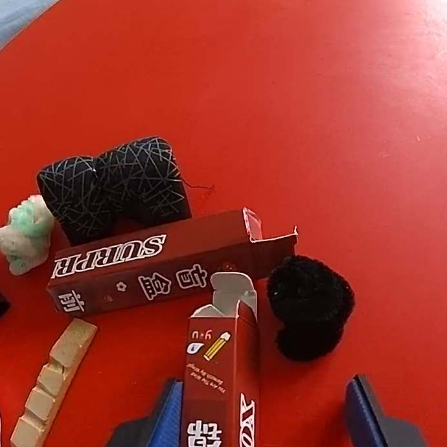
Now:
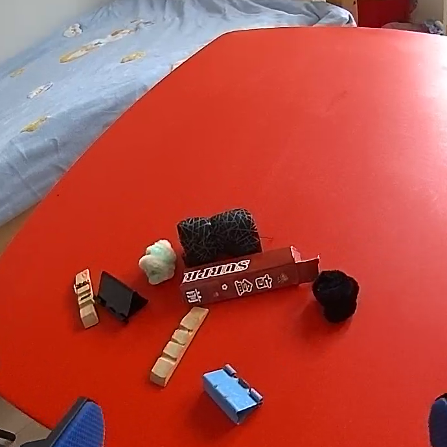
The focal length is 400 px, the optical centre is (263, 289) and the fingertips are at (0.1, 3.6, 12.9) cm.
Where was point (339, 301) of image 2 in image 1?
[326, 321]
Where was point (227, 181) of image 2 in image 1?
[155, 103]
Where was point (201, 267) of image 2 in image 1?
[84, 248]
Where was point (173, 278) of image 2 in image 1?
[46, 265]
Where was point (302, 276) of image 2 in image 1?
[263, 266]
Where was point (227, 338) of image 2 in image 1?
[126, 385]
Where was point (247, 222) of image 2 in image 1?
[162, 164]
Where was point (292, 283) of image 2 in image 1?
[246, 279]
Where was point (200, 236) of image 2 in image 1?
[77, 194]
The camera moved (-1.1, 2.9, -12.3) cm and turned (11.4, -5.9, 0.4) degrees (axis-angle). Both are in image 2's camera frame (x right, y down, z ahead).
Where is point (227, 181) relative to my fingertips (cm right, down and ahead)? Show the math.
Same point in image 1: (155, 103)
Lens distortion: too large to triangulate
Depth by eye ~ 34.9 cm
Right of the camera ~ -3.2 cm
Down from the camera ~ -9.8 cm
From the fingertips = (right, down, depth) - fingertips = (-3.2, -9.8, 34.9) - (0.1, 3.6, 12.9) = (-3.3, -13.4, 22.0) cm
Would closing now pinch that exact spot? no
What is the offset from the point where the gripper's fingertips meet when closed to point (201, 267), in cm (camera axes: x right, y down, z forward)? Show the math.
Same point in image 1: (84, 248)
Lens distortion: too large to triangulate
Depth by eye ~ 27.0 cm
Right of the camera = (x - centre x) * depth / focal length = (201 - 263) * 27.0 / 400 = -4.2 cm
Down from the camera = (y - centre y) * depth / focal length = (267 - 289) * 27.0 / 400 = -1.5 cm
From the fingertips = (right, down, depth) - fingertips = (-4.2, -1.5, 27.0) - (0.1, 3.6, 12.9) = (-4.3, -5.1, 14.1) cm
Would closing now pinch that exact spot? no
